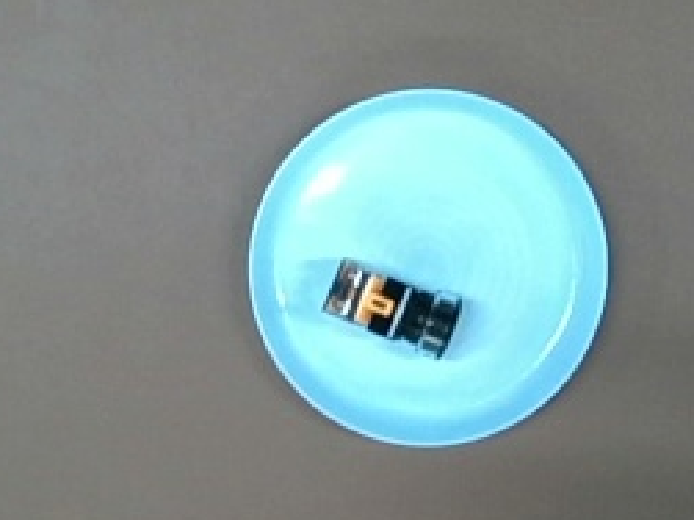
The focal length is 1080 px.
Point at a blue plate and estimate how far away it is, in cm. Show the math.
Location: (438, 189)
Edge pixels: (250, 266), (609, 266)
Size in the image = 609 - 250 = 359 px
Actual size ~ 18.8 cm
Depth = focal length * actual size / size in the image = 1080 * 18.8 / 359 = 56.6 cm
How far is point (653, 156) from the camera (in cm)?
56.4
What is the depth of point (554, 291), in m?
0.56
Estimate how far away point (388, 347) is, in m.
0.58
